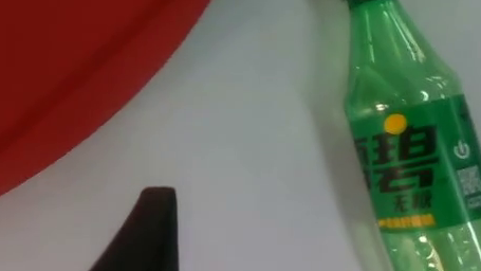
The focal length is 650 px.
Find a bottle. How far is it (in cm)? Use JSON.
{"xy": [426, 174], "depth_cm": 31.8}
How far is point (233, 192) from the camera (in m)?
0.353
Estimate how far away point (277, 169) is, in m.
0.358
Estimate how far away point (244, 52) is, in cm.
36.9
